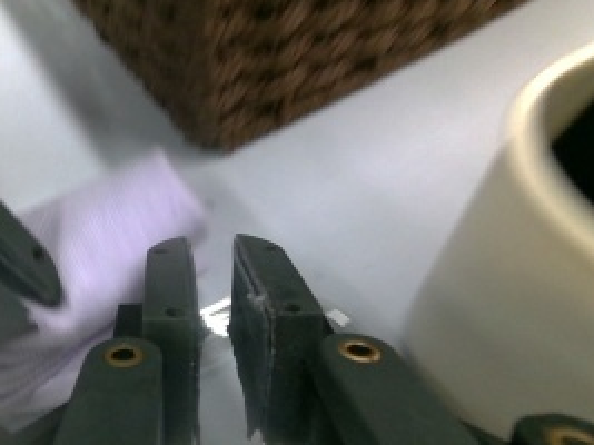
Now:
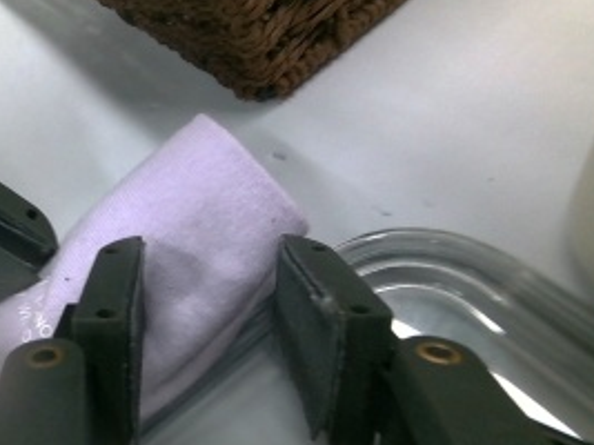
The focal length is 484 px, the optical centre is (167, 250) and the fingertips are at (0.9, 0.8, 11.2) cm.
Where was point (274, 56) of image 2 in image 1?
[225, 118]
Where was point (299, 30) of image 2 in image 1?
[250, 102]
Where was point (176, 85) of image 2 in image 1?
[135, 114]
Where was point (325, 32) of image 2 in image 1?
[270, 109]
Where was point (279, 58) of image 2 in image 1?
[228, 121]
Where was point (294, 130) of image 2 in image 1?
[228, 185]
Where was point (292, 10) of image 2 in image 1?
[248, 85]
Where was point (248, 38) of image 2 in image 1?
[207, 97]
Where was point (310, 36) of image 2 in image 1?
[257, 109]
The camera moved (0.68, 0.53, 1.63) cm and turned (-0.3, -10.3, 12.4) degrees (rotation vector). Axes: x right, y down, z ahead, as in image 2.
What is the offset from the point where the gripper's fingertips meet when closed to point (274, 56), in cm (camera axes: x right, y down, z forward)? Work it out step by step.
Match in image 1: (225, 118)
Lens distortion: small
With the camera's turn undone = (225, 118) rotated by (0.3, 10.3, -12.4) degrees = (284, 92)
Parallax in y = 92 − 56 = 36 px
Pixels from centre = 92 − 250 = -158 px
Depth = (focal length × move down − pixels from centre × move ahead) ÷ parallax = (484 × 0.53 − (-158) × 1.63) ÷ 36 = (256.52 − (-257.54)) ÷ 36 = 514.06 ÷ 36 = 14.3 cm
Right of the camera = (x − centre x) × depth ÷ focal length = (274 − 167) × 14.3 ÷ 484 = 3.2 cm
Down from the camera = (y − centre y) × depth ÷ focal length = (56 − 250) × 14.3 ÷ 484 = -5.7 cm
Offset = (right, down, depth) − fingertips = (3.2, -5.7, 14.3) − (0.9, 0.8, 11.2) = (2.3, -6.5, 3.1) cm
Is that point where the fingertips would close? no
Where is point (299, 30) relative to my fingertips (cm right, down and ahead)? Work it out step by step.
Match in image 1: (250, 102)
Lens distortion: small
With the camera's turn undone = (250, 102) rotated by (0.3, 10.3, -12.4) degrees = (307, 68)
Parallax in y = 68 − 30 = 38 px
Pixels from centre = 68 − 250 = -182 px
Depth = (focal length × move down − pixels from centre × move ahead) ÷ parallax = (484 × 0.53 − (-182) × 1.63) ÷ 38 = (256.52 − (-296.66)) ÷ 38 = 553.18 ÷ 38 = 14.6 cm
Right of the camera = (x − centre x) × depth ÷ focal length = (299 − 167) × 14.6 ÷ 484 = 4.0 cm
Down from the camera = (y − centre y) × depth ÷ focal length = (30 − 250) × 14.6 ÷ 484 = -6.6 cm
Offset = (right, down, depth) − fingertips = (4.0, -6.6, 14.6) − (0.9, 0.8, 11.2) = (3.1, -7.4, 3.4) cm
Is that point where the fingertips would close? no
